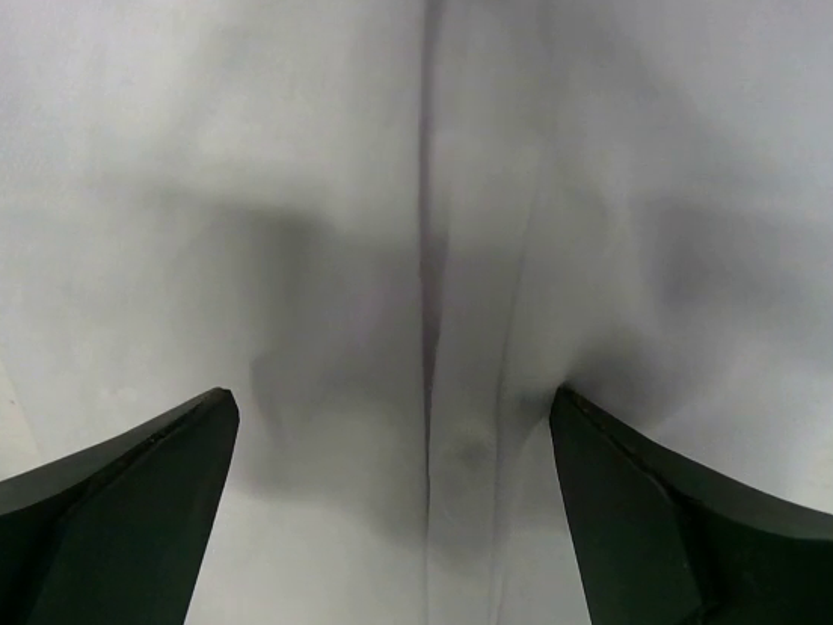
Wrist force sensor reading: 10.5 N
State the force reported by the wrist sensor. The wrist force sensor reads 10.5 N.
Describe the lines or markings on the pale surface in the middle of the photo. Roughly vertical fold or seam lines
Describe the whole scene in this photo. A pale grey or white sheet of what looks like fabric fills most of the view, with folds or seams running from top to bottom near the middle. Two dark gripper fingers reach in from the lower left and lower right corners, and soft shadows fall across the sheet.
What's the spacing between the jaw tips and the white cloth at pixel (433, 240)? Measure in centimetres. Return JSON. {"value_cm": 4.4}
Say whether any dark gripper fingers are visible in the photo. Yes, they are visible.
